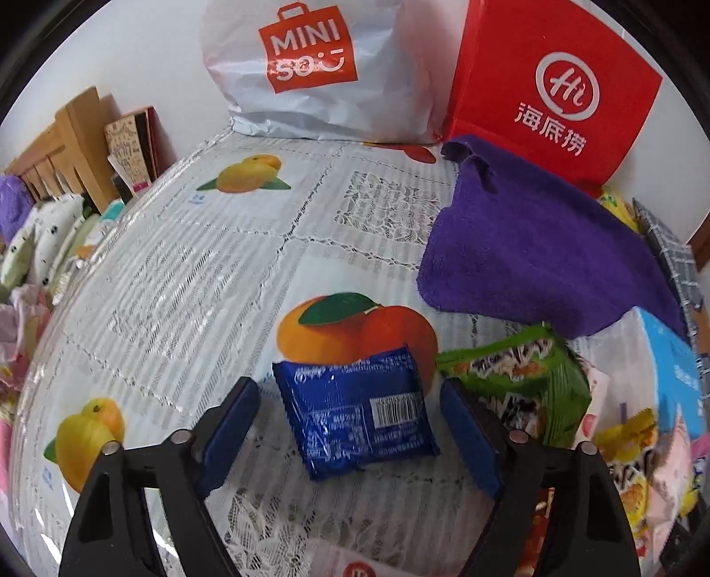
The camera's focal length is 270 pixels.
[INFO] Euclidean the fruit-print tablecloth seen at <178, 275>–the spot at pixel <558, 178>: 388 mm.
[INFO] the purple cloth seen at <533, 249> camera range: 185 mm.
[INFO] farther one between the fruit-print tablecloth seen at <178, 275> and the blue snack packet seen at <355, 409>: The fruit-print tablecloth.
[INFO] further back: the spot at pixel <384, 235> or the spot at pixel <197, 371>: The spot at pixel <384, 235>.
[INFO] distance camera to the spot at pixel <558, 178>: 225 mm.
